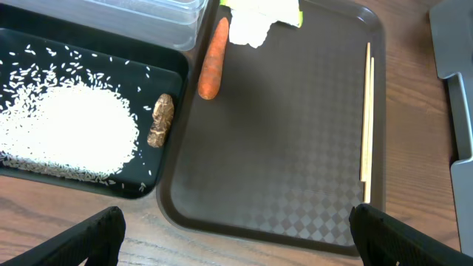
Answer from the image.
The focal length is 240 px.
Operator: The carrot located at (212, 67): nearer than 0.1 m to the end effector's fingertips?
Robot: no
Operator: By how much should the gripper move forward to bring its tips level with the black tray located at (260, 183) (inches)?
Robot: 7.3 in
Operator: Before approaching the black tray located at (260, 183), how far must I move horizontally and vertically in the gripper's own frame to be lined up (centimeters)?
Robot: 3.0 cm right; 12.7 cm down
